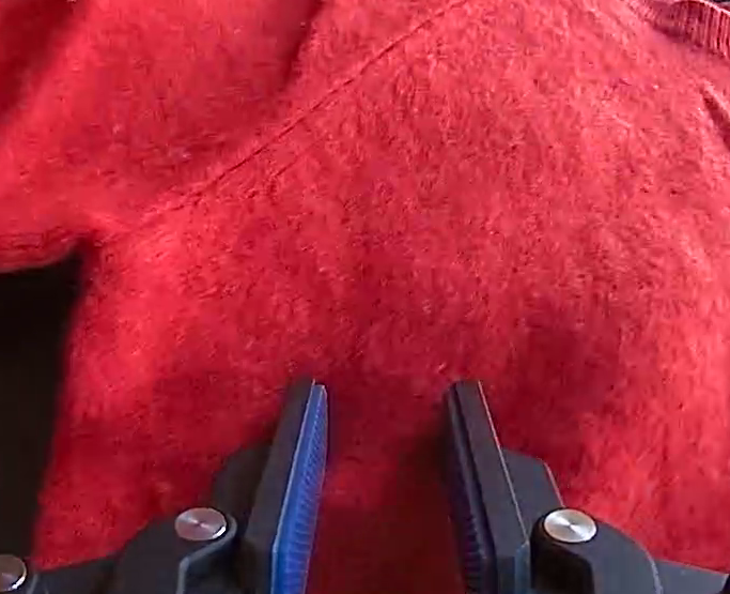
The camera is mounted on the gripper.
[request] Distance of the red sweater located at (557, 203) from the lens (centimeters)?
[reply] 15.0 centimeters.
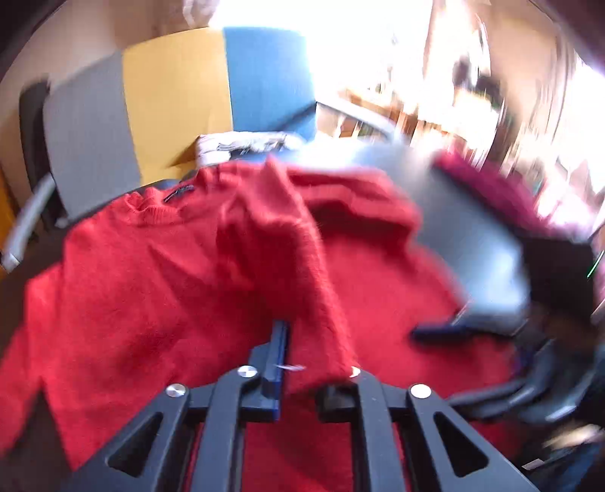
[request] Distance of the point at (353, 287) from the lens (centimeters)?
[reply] 20.2 centimeters.
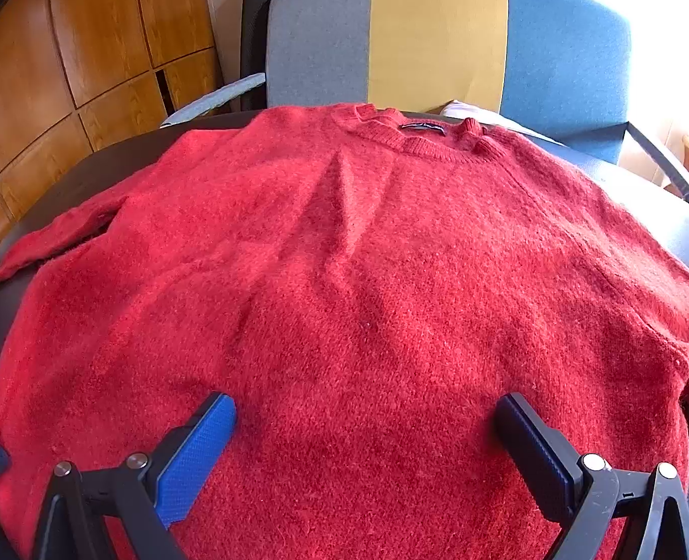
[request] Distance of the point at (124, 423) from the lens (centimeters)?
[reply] 10.4 centimeters.
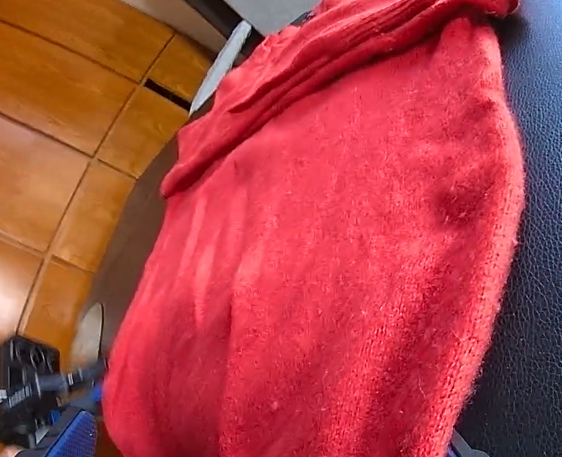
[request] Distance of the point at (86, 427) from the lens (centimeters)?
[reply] 9.3 centimeters.
